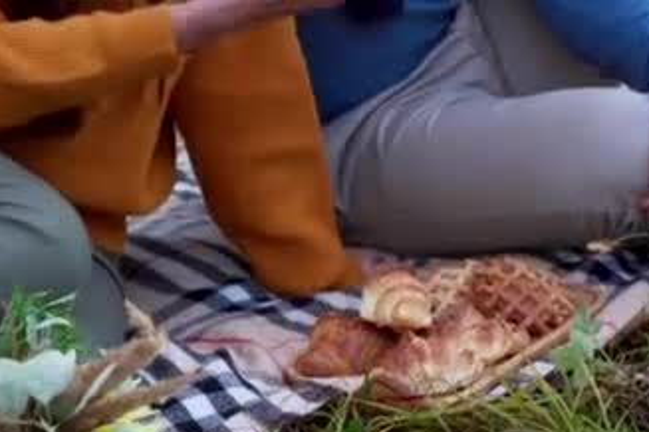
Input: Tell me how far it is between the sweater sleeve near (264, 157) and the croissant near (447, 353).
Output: That's roughly 0.41 metres.
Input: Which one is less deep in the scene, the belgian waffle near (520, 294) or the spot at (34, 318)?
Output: The spot at (34, 318) is the nearer one.
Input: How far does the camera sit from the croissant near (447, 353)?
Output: 3.37 metres, roughly.
